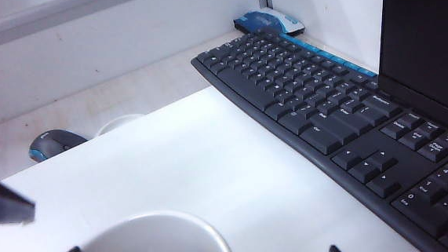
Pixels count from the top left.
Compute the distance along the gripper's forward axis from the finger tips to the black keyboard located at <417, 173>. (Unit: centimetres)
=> About 15.4 centimetres, forward only.
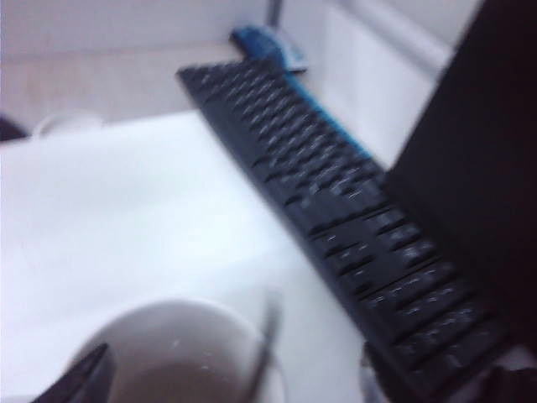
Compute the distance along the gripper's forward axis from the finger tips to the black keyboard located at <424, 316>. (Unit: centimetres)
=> About 13.9 centimetres, forward only.
